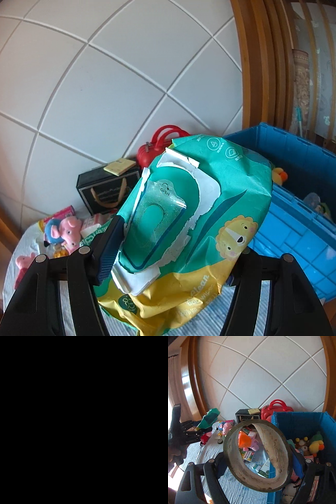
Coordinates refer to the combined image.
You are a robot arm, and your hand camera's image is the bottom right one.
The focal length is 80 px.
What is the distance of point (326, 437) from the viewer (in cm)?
34.7

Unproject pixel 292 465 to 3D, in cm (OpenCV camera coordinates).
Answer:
(4.8, 5.6, 7.6)

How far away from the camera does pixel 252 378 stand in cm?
72.2

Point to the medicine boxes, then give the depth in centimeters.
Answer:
(248, 455), 56.5 centimeters

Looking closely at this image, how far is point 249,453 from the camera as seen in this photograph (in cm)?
57.8

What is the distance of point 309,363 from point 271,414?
63.4 cm

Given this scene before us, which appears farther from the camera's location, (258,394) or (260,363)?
(258,394)

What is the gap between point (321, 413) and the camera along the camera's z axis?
1.352 feet

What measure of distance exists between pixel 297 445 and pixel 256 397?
608 mm

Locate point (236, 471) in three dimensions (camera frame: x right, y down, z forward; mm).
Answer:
(-22, 68, 88)

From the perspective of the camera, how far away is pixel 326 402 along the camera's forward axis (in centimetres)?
47.7

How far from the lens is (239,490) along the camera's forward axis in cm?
34.9

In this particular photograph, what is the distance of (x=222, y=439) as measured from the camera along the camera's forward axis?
30.95 inches

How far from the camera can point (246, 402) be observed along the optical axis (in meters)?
0.89

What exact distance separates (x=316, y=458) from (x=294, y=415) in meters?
0.38

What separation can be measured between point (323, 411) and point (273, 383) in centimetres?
56.9

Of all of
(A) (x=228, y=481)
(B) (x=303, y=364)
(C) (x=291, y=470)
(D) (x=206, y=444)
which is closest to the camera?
(C) (x=291, y=470)

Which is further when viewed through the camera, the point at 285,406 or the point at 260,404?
the point at 260,404
